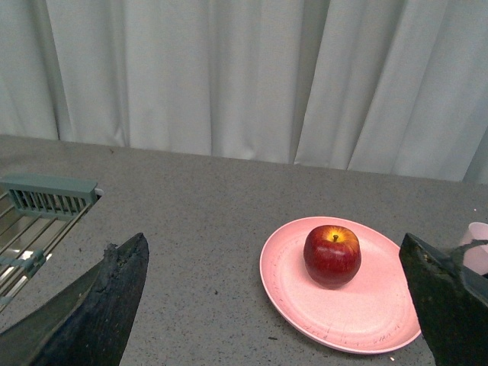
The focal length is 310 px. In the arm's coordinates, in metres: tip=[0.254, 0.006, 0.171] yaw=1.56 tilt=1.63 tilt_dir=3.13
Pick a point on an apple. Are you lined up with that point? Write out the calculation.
Apple: at (331, 249)
Where the gripper would land if lowered vertically: below the picture
Offset right in the picture ≈ 0.108 m
Offset up in the picture ≈ 0.232 m
Picture right, in the arm's axes = (cos(yaw), sin(yaw)) = (cos(1.56), sin(1.56)) = (0.011, 1.000)
Picture up, in the arm's axes = (-sin(yaw), cos(yaw)) = (-1.000, 0.011)
Move = offset right · picture right + offset up · picture up = 0.108 · (0.011, 1.000) + 0.232 · (-1.000, 0.011) = (-0.231, 0.111) m
Goal = tip + move = (0.254, 0.006) + (-0.231, 0.111) = (0.023, 0.117) m
Length of the move = √((-0.231)² + 0.111²) = 0.256 m
Lined up (within 0.02 m)? 0.256 ≥ 0.02, so no
